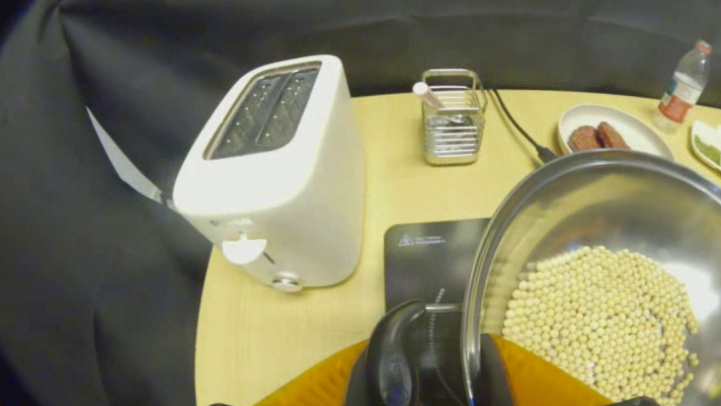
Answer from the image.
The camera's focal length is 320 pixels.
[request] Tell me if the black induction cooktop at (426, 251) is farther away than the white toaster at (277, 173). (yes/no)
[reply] yes
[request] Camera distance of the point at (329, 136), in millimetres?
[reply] 243 mm, roughly.
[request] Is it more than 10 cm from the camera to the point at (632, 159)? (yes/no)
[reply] yes
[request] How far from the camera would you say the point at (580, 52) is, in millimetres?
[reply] Roughly 407 mm from the viewpoint.
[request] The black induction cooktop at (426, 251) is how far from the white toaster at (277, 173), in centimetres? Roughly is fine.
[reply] I'd say 15 cm.
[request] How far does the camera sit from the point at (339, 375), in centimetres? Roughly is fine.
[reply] Approximately 11 cm.
